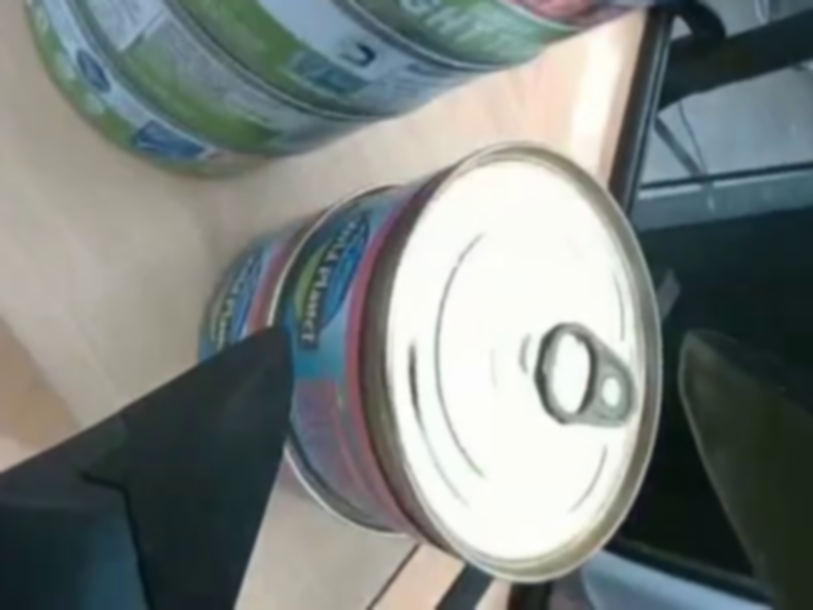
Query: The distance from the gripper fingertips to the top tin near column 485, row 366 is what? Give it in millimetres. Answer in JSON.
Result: {"value_mm": 15}
